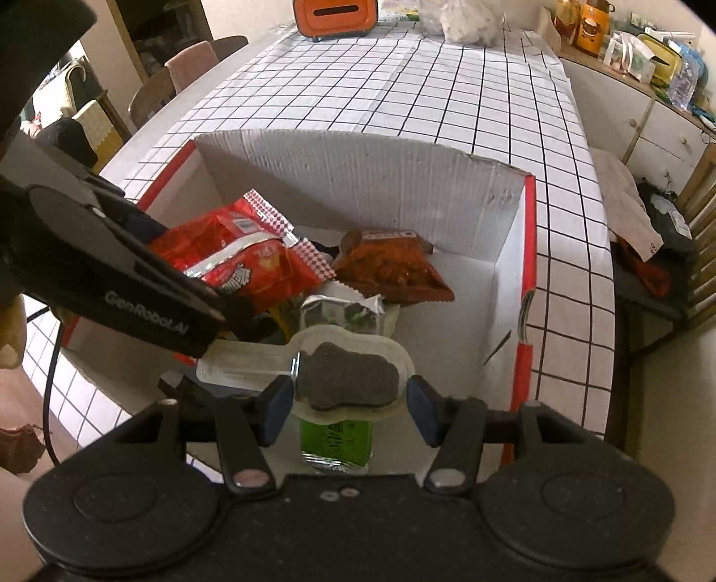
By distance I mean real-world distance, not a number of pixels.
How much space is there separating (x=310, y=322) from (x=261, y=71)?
0.624 m

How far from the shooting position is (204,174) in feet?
0.907

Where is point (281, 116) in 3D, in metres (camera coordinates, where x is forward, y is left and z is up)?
(0.435, 0.104, 0.281)

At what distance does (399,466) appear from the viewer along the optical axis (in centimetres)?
21.3

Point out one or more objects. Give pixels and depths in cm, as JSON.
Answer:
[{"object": "silver pouch", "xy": [345, 311], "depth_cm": 18.3}, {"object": "green packet", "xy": [336, 437], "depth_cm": 15.9}, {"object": "checked desk", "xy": [448, 99], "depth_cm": 42.5}, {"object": "stick", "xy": [349, 374], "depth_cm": 14.4}, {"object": "orange-brown cookie bag", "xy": [392, 269], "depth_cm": 21.5}]

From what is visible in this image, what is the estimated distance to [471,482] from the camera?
5.4 centimetres

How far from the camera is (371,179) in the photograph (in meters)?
0.245

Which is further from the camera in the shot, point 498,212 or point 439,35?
point 439,35

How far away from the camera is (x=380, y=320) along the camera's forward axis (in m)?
0.179

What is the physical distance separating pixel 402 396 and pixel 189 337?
92mm

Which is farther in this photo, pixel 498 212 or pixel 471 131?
pixel 471 131

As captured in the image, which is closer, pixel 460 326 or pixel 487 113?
pixel 460 326

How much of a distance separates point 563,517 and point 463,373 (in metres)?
0.205

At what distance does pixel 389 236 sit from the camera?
8.84 inches

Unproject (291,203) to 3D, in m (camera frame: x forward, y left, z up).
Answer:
(0.296, 0.055, 0.093)

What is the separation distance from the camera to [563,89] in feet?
1.448

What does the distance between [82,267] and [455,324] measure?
246 mm

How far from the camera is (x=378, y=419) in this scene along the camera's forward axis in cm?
14.1
